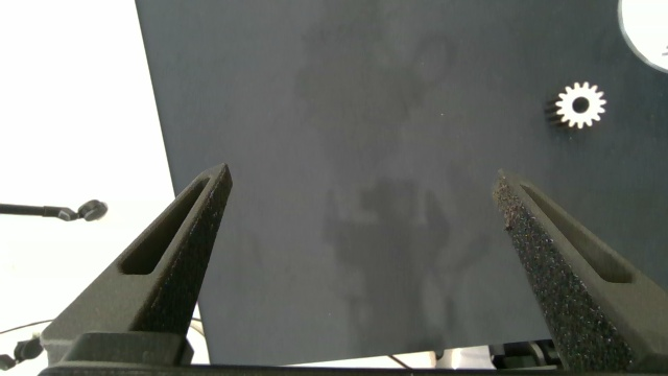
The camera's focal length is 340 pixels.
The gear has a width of 1.7 in.
